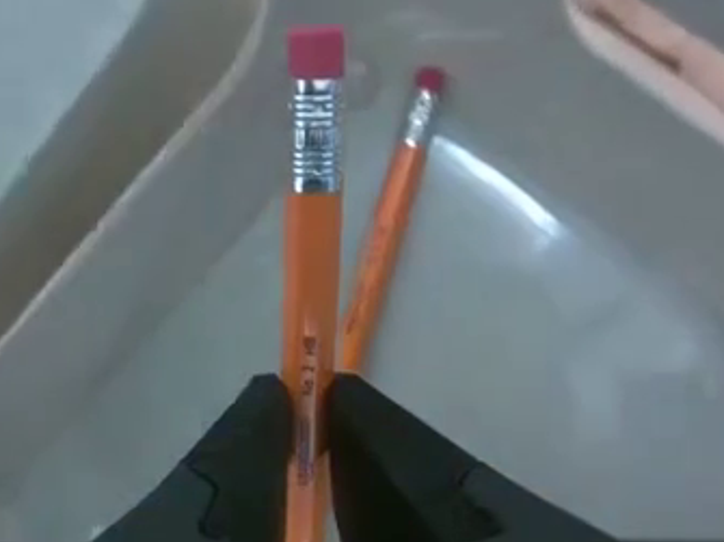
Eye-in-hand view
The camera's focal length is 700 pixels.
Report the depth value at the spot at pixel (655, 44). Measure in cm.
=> 17.8cm
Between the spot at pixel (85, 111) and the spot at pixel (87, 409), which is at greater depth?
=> The spot at pixel (87, 409)
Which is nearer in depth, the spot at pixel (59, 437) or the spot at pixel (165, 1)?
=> The spot at pixel (165, 1)
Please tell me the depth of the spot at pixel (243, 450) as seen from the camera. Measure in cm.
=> 7.7cm
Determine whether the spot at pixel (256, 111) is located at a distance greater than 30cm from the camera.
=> No
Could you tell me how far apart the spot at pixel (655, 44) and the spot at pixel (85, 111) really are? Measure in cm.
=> 13.2cm
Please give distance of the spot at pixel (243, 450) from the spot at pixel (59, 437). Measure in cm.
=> 12.4cm
